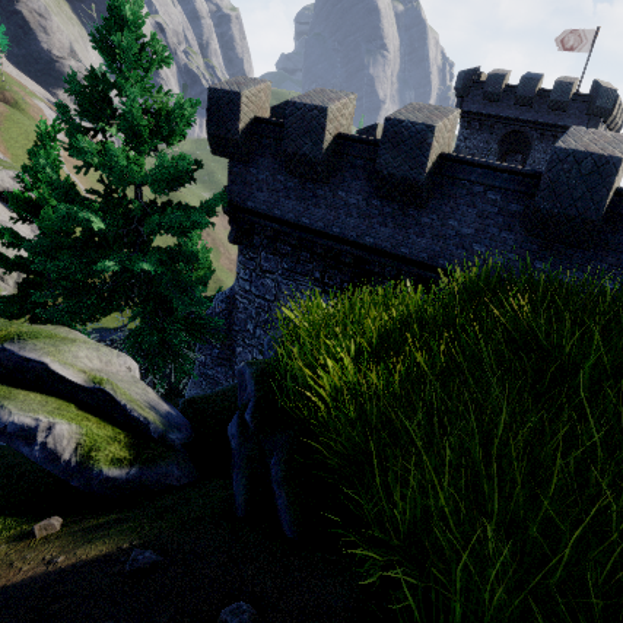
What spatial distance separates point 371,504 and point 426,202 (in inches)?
389

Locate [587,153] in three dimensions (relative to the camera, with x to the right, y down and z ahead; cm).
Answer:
(543, -307, 910)

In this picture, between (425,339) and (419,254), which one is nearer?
(425,339)

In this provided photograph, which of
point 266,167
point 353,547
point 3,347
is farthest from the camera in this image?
point 266,167

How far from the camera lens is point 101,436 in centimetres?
502

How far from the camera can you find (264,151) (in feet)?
48.2

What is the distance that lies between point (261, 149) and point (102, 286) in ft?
20.5

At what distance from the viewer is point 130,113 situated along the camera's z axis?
1259 cm

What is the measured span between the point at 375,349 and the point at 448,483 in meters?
2.18

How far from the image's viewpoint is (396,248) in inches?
494

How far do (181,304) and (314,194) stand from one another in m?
4.79

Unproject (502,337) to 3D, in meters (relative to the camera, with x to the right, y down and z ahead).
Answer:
(1.76, 0.24, 4.11)

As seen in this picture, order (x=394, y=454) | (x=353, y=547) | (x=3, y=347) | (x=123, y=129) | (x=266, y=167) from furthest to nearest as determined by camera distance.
(x=266, y=167) > (x=123, y=129) > (x=3, y=347) > (x=394, y=454) > (x=353, y=547)

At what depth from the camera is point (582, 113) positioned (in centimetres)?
3364

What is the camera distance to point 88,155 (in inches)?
488

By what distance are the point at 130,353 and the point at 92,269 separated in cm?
257

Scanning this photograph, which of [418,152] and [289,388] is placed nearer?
[289,388]

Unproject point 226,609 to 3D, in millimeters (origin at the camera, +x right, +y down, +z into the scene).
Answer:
(-438, 1545, 2303)

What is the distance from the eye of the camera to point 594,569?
2102mm

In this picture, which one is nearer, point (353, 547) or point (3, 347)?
point (353, 547)

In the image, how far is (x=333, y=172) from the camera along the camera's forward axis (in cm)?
1335

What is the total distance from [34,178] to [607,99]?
35.0 m

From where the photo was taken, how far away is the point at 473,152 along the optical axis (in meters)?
36.2
